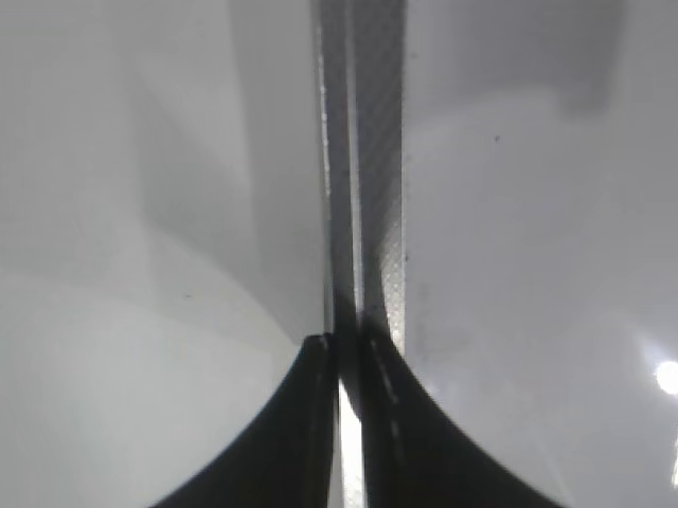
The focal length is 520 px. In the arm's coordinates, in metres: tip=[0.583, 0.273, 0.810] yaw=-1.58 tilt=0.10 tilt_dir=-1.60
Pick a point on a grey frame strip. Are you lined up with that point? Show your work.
Grey frame strip: pixel (367, 159)
Spot straight below the gripper: (346, 366)
Offset right in the image ≈ 0.004 m
Offset up in the image ≈ 0.052 m
Image right, in the arm's axes = (cos(yaw), sin(yaw)) = (cos(-1.58), sin(-1.58)) = (-0.009, -1.000)
Image up, in the arm's axes = (-sin(yaw), cos(yaw)) = (1.000, -0.009)
Move = offset right * image right + offset up * image up = 0.004 * (-0.009, -1.000) + 0.052 * (1.000, -0.009) = (0.052, -0.004) m
Goal = tip + move = (0.583, 0.273) + (0.052, -0.004) = (0.635, 0.269) m
Length of the move = sqrt(0.052^2 + (-0.004)^2) = 0.052 m
Lined up (within 0.02 m)? 0.052 >= 0.02, so no
